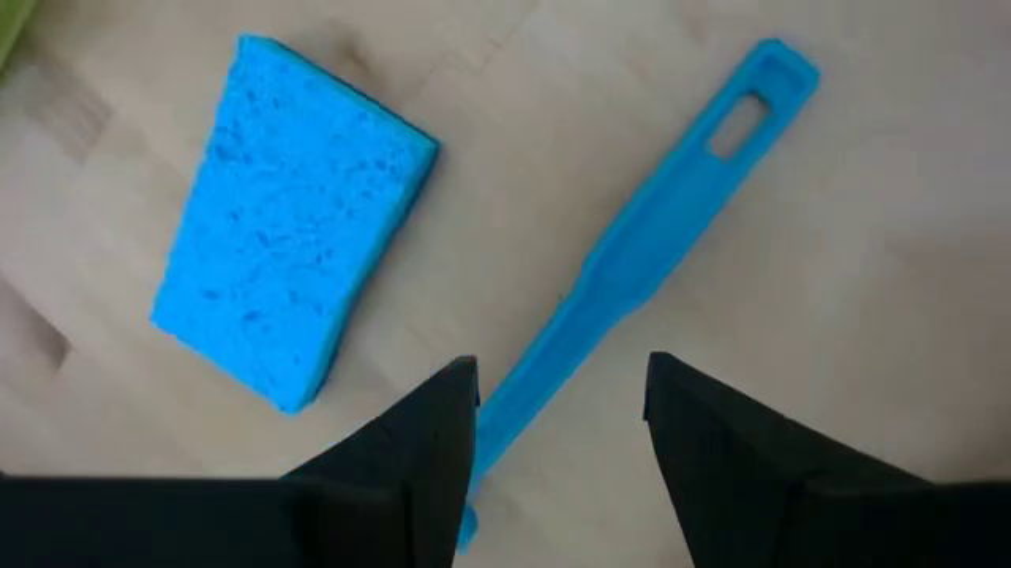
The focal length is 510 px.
* **the blue sponge at (x=318, y=164) physical width (centimeters):** 6
* **distance camera to the blue sponge at (x=318, y=164) (centimeters):** 15
